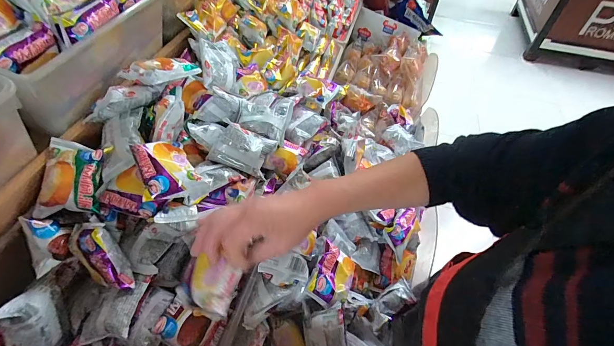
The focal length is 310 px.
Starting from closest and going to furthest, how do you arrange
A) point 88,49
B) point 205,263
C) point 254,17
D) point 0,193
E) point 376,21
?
point 205,263 < point 0,193 < point 88,49 < point 254,17 < point 376,21

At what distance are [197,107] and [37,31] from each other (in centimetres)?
20.8

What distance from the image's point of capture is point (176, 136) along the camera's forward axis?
1.569 ft

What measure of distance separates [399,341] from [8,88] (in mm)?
636

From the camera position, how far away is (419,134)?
2.583 feet

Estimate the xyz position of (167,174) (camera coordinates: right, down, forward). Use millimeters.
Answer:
(-178, 2, 401)

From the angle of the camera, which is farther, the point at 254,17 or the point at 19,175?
the point at 254,17

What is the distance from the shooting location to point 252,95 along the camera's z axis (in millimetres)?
590

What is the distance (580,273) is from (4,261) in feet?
1.831

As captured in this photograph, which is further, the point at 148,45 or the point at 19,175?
the point at 148,45

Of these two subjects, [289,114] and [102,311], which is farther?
[289,114]

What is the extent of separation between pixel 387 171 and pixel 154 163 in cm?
29.9

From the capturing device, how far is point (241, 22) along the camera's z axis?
0.662m

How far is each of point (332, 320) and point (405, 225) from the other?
222 millimetres

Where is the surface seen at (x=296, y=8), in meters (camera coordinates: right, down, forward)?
(-0.025, -0.413, 0.779)

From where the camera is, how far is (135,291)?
0.416 metres

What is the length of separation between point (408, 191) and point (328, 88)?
1.134 feet

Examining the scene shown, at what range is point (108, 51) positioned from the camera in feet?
1.548

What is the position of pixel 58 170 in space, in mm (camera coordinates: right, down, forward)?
(-315, -3, 398)

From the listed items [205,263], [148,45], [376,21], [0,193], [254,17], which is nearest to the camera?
[205,263]

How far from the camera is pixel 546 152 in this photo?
1.050ft

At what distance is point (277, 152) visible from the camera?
52.8 cm

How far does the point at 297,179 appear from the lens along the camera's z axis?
18.74 inches
